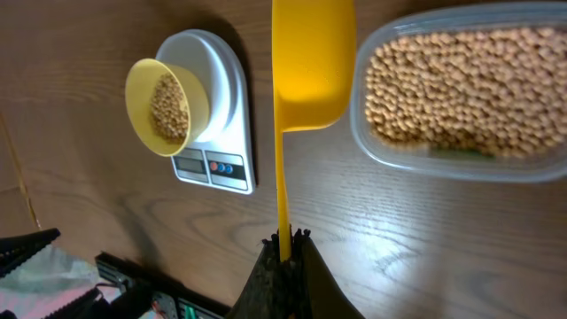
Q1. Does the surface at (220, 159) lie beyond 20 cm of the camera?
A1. yes

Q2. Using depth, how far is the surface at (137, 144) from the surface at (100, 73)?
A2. 14.7 cm

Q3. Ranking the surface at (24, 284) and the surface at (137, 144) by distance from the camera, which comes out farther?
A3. the surface at (24, 284)

